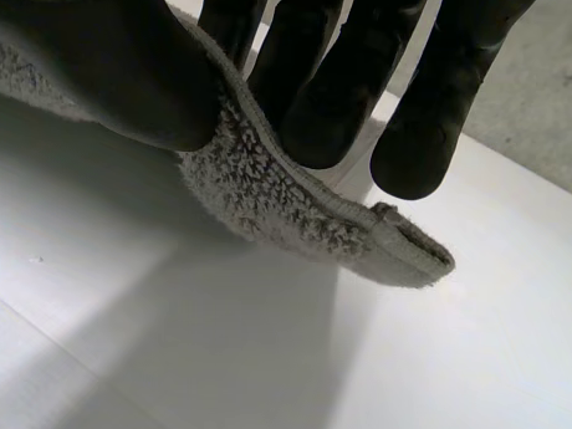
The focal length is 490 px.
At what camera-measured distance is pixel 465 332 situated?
0.266 m

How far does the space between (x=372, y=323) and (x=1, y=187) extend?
0.179 metres

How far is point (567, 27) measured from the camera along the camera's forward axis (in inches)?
20.79

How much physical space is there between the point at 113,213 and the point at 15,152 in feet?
0.187

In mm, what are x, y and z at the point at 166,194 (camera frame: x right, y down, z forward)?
(-61, -10, 246)

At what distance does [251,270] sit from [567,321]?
21.7cm

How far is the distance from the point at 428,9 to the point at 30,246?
0.525 metres

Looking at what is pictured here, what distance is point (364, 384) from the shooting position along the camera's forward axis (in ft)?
0.679

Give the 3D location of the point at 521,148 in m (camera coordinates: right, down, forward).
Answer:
(0.276, -0.078, 0.590)

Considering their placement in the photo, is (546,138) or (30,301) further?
(546,138)

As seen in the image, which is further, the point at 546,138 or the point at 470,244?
the point at 546,138

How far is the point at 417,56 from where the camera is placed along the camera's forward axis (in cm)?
59.0

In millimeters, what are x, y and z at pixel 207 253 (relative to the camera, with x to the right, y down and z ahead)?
(-37, 18, 227)

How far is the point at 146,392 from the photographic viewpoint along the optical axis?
0.160 m

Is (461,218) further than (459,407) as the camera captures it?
Yes

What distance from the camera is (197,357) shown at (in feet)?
0.590

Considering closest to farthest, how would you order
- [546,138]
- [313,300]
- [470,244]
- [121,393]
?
1. [121,393]
2. [313,300]
3. [470,244]
4. [546,138]

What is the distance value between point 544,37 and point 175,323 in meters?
0.530

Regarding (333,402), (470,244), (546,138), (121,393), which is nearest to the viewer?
(121,393)

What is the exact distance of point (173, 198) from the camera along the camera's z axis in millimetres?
247

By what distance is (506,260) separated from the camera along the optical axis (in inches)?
14.20

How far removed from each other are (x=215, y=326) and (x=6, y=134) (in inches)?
5.55

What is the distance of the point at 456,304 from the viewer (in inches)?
11.25
